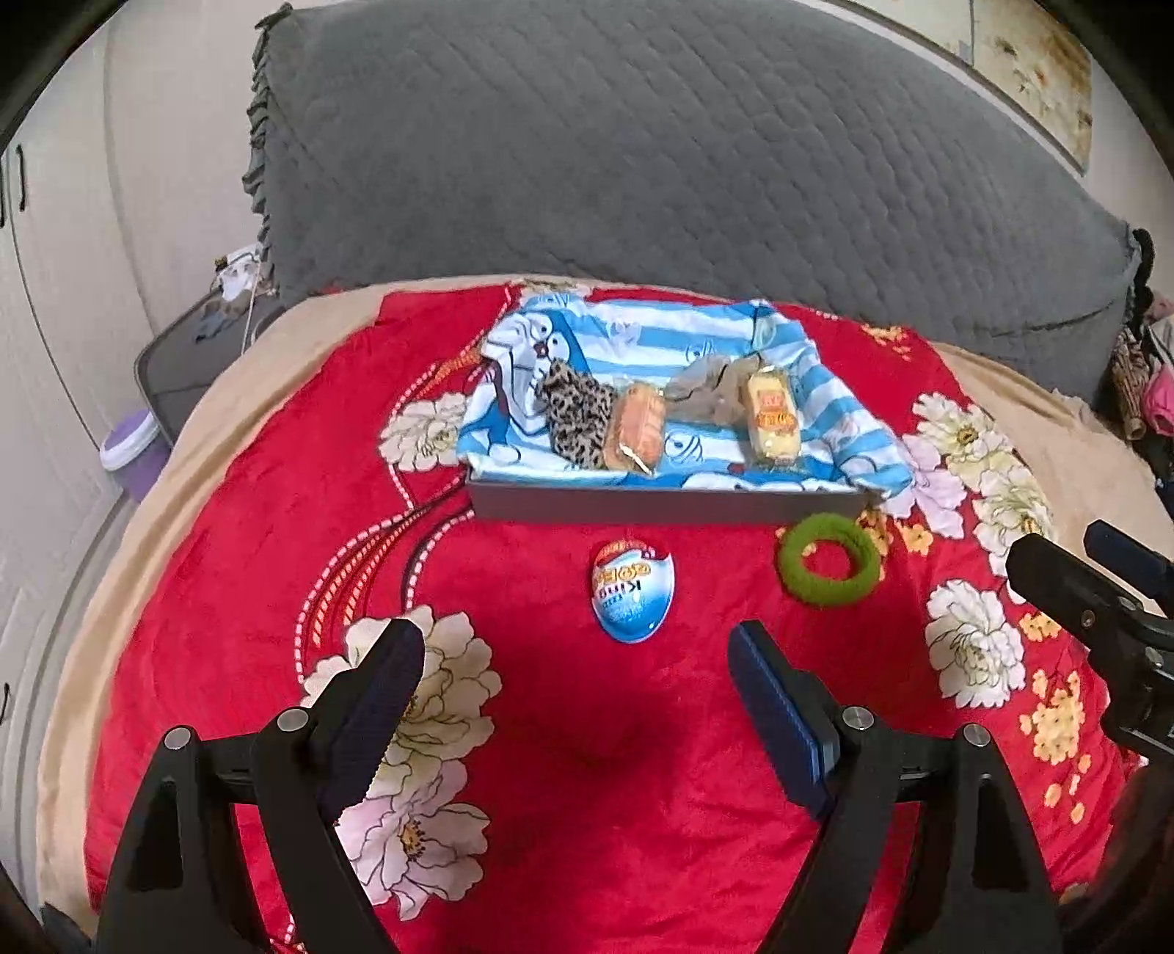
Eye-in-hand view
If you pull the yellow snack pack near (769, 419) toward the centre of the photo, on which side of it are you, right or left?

left

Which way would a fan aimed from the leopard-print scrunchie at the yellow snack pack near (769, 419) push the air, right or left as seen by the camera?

right

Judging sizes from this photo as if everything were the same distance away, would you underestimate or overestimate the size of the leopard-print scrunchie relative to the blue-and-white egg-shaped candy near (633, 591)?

underestimate

